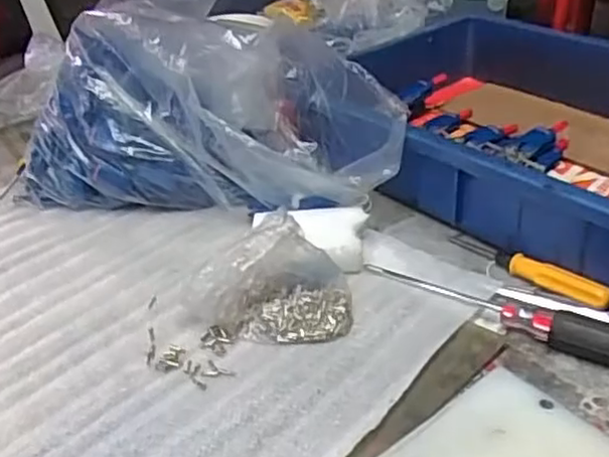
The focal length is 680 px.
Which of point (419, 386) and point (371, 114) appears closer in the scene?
point (419, 386)

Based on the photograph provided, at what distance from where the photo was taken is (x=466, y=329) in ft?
1.400

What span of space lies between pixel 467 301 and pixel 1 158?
1.589 feet

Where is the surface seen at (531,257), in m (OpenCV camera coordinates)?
(0.158, 0.020, 0.477)

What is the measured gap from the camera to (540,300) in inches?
17.88

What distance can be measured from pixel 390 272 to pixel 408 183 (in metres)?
0.101

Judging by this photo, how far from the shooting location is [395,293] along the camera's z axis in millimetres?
457

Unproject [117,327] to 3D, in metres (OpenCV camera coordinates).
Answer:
(-0.123, 0.065, 0.441)

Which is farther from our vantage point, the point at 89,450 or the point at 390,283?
the point at 390,283

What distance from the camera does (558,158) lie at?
1.956 feet

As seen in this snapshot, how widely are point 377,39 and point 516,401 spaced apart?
0.452m

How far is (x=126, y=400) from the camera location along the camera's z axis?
1.272ft

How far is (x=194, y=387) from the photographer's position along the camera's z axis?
1.303ft

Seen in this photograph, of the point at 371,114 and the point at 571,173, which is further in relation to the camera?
the point at 571,173

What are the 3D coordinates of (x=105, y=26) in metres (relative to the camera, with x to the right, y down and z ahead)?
(-0.171, -0.173, 0.577)

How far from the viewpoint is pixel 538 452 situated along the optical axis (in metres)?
0.347

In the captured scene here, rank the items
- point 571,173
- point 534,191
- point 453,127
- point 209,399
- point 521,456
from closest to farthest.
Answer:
point 521,456 < point 209,399 < point 534,191 < point 571,173 < point 453,127

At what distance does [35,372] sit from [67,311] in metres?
0.060

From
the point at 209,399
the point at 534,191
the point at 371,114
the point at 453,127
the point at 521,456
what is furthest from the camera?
the point at 453,127

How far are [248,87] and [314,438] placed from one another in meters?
0.304

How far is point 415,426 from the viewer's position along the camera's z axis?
370 millimetres

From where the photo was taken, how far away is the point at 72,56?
600mm

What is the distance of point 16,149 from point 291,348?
41.8 centimetres
